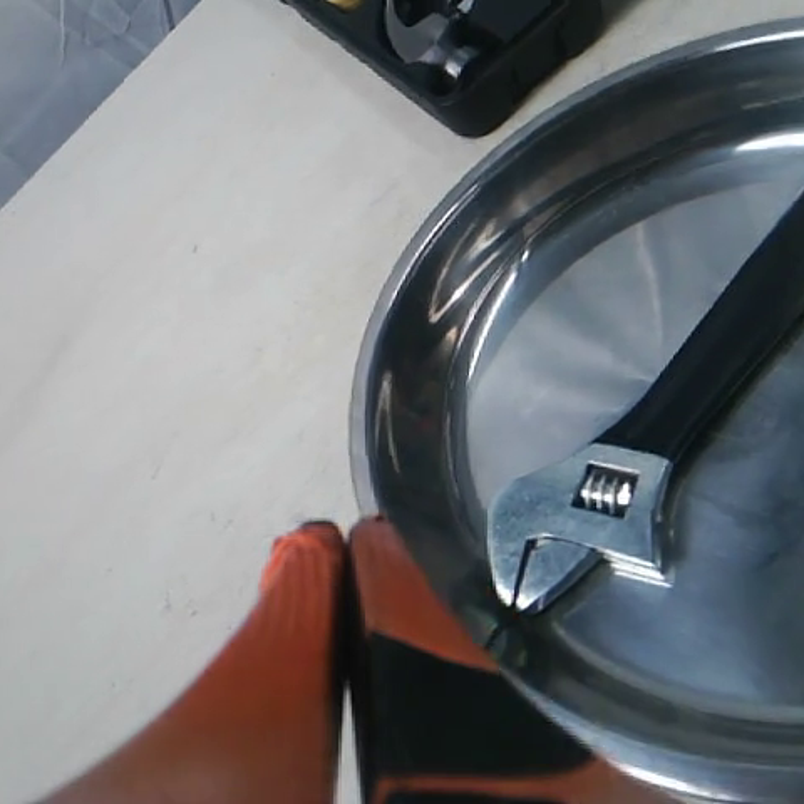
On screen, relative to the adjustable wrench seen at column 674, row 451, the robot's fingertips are lower.
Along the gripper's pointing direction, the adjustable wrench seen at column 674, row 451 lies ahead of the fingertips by 120 millimeters.
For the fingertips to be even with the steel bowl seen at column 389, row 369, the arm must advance 162 millimeters.
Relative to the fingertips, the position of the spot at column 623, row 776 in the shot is lower.
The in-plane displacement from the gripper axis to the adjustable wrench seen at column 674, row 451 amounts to 98 millimeters to the right and 38 millimeters down.
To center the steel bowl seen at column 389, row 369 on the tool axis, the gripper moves 17 millimeters to the right and 28 millimeters down.
